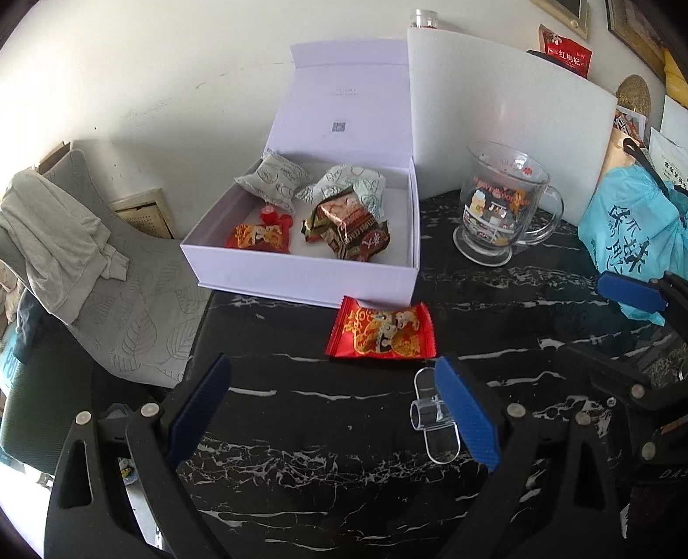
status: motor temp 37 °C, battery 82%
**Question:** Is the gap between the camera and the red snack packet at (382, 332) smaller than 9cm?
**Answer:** no

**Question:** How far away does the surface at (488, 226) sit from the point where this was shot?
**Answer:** approximately 23.7cm

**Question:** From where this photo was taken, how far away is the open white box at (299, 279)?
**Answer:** approximately 22.8cm

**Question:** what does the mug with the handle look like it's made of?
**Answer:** clear glass

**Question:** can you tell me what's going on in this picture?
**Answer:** a gripper with blue pads is over a dark marbled table that has an open pale box of wrapped snacks, a red snack packet and a see-through printed mug on it, with a grey chair off to the left.

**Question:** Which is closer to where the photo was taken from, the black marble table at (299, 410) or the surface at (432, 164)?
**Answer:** the black marble table at (299, 410)

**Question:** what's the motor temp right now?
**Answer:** the motor temp is 37 °C.

